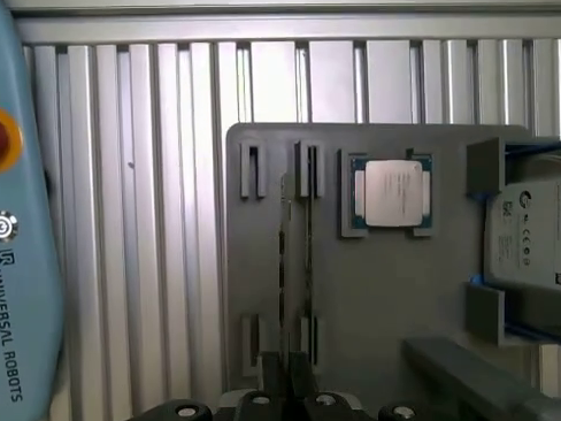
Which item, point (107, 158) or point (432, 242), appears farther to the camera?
point (432, 242)

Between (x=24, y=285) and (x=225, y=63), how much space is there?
193 millimetres

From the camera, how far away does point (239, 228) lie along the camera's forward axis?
0.305 metres

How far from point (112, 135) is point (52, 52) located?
0.222 feet

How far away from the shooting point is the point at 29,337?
257 mm

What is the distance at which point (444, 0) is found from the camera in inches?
12.93

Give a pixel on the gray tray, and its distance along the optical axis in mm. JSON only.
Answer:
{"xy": [386, 303], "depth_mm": 315}

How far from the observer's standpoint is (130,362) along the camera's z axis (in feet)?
0.978

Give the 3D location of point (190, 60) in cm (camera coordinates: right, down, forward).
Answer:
(-6.2, -10.3, 30.9)

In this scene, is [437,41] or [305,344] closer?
[305,344]

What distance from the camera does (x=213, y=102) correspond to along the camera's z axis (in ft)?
1.018

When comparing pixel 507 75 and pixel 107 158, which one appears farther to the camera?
pixel 507 75

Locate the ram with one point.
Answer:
(286, 278)

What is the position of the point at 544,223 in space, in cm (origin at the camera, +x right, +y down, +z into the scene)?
(14.8, 0.8, 26.4)

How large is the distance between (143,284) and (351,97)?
0.193 m

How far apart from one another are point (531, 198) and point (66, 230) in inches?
11.49

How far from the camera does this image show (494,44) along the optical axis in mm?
337

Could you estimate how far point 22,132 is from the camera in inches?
10.00

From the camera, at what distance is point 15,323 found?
0.839 feet
